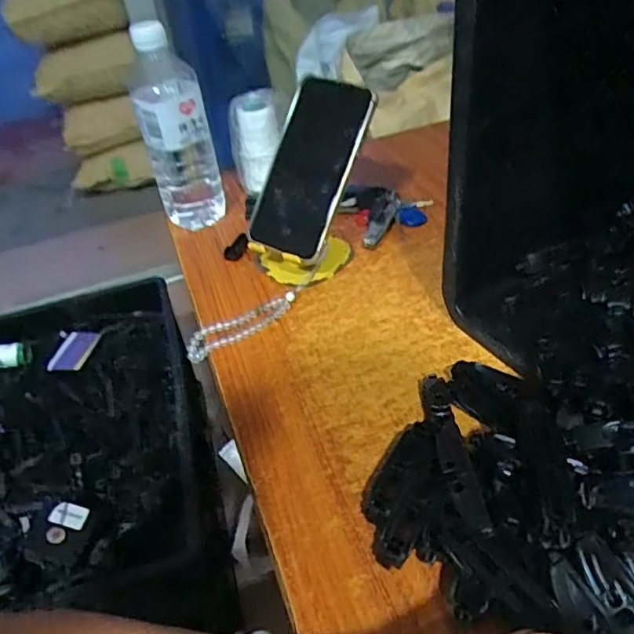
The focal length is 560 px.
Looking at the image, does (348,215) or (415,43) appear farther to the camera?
(415,43)

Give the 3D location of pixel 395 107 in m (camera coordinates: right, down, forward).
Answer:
(0.141, -0.380, 1.016)

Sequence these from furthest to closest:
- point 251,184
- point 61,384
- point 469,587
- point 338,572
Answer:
point 61,384 → point 251,184 → point 338,572 → point 469,587

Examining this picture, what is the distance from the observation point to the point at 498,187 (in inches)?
17.58

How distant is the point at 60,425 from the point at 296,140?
2.085ft

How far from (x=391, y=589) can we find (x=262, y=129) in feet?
1.622

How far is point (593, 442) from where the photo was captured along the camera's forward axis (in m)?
0.321

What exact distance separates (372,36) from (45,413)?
2.907 ft

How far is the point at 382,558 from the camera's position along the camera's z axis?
0.333m

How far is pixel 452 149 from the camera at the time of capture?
40.1cm

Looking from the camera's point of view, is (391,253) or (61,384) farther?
(61,384)

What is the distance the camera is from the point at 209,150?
2.046ft

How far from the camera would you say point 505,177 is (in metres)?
0.444

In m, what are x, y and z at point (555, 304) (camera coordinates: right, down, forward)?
(0.197, -0.010, 0.463)

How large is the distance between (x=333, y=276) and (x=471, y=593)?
0.323 m

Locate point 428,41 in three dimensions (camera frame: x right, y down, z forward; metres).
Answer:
(0.219, -0.542, 1.104)

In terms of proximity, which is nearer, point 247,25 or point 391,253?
point 391,253

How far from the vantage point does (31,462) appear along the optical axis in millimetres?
866

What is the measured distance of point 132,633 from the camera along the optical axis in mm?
284

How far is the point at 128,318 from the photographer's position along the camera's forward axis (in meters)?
1.078

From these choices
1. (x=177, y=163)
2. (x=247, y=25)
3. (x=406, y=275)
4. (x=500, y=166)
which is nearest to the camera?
(x=500, y=166)

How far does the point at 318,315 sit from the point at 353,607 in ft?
0.848

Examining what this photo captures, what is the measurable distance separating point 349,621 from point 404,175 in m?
0.528
